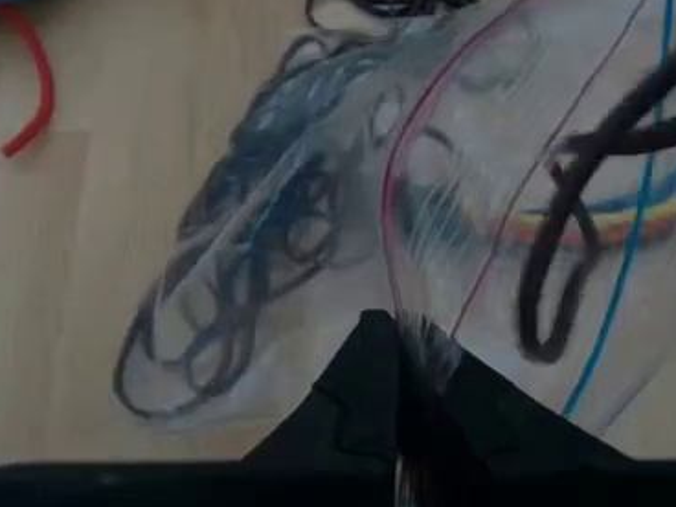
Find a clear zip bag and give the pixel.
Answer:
[491, 173]

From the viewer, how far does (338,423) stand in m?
0.07

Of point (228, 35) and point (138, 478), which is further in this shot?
point (228, 35)

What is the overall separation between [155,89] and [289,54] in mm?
56

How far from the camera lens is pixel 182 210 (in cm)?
22.0

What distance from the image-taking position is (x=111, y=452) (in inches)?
7.52

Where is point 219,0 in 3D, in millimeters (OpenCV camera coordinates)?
(-52, -110, 256)

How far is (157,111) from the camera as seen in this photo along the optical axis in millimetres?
237

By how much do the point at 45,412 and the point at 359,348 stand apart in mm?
151

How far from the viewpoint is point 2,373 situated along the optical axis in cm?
20.2

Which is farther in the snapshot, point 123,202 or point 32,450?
point 123,202

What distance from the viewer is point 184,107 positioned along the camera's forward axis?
0.24 m

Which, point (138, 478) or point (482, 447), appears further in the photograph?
point (482, 447)

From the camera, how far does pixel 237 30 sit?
9.81 inches

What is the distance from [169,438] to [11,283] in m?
0.08

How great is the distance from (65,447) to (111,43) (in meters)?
0.16

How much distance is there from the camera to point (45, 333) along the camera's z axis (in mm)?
206

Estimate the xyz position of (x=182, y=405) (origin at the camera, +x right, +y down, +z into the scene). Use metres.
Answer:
(-0.051, 0.049, 0.196)
